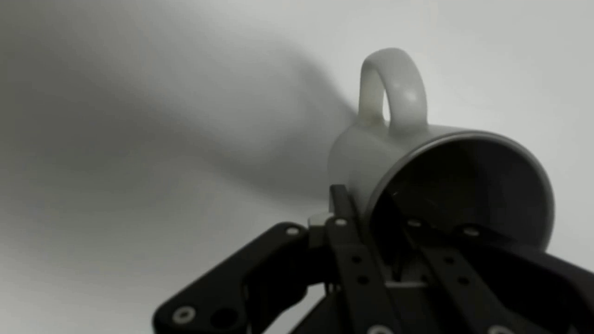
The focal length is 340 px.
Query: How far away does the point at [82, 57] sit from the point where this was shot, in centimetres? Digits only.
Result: 23.0
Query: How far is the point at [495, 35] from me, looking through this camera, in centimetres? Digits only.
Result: 25.5
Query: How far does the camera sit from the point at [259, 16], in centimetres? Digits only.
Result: 23.4
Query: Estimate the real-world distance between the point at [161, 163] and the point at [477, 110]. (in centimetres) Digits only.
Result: 24.6
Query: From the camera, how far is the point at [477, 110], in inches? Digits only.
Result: 10.5
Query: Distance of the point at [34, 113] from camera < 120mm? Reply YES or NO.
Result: NO
